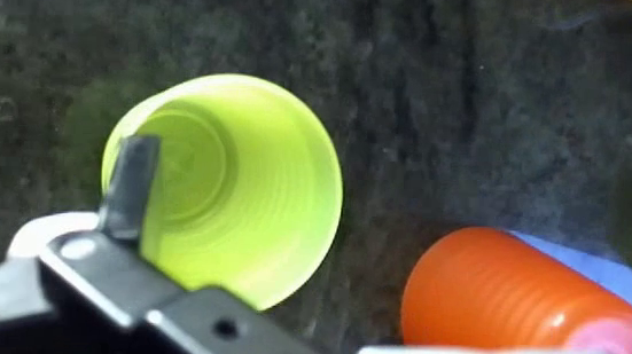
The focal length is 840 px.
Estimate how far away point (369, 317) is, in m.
0.38
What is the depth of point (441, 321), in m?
0.35
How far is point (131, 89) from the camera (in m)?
0.34
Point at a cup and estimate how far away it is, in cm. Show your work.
Position in the image: (492, 295)
Endpoints: (407, 282), (627, 303)
Apparent size = sqrt((627 - 407)^2 + (303 - 282)^2) = 221 px
Real size ≈ 9.1 cm
Distance = focal length * real size / apparent size = 840 * 9.1 / 221 = 34.6 cm
